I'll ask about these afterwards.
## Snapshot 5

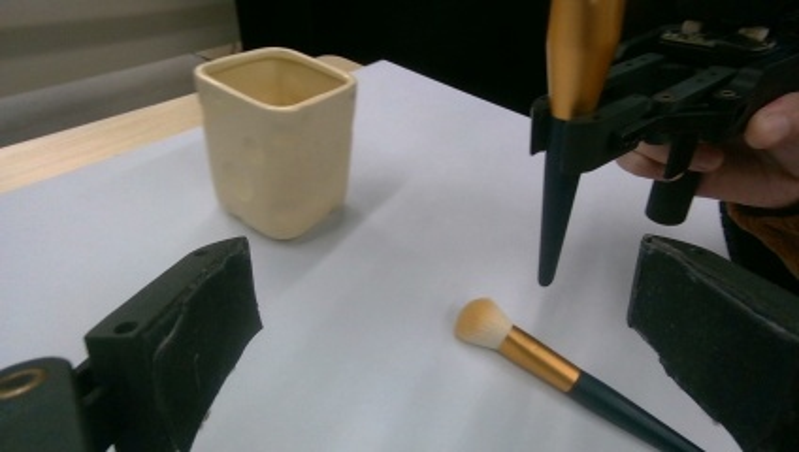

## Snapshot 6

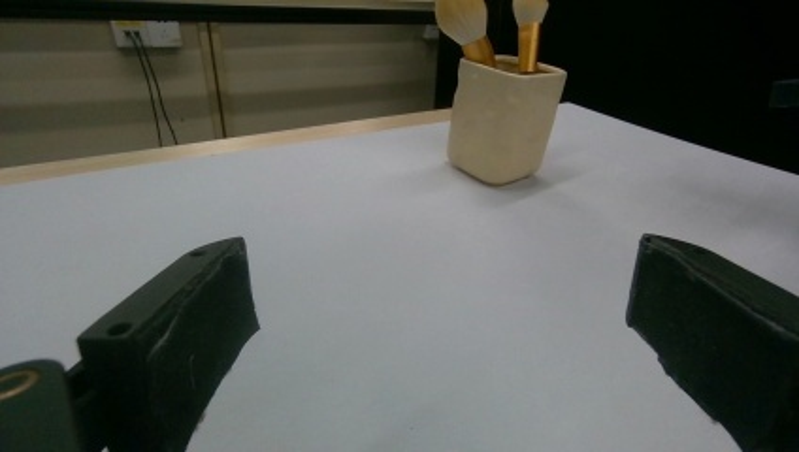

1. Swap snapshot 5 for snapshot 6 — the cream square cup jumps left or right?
right
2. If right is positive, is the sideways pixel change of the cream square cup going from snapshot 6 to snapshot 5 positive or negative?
negative
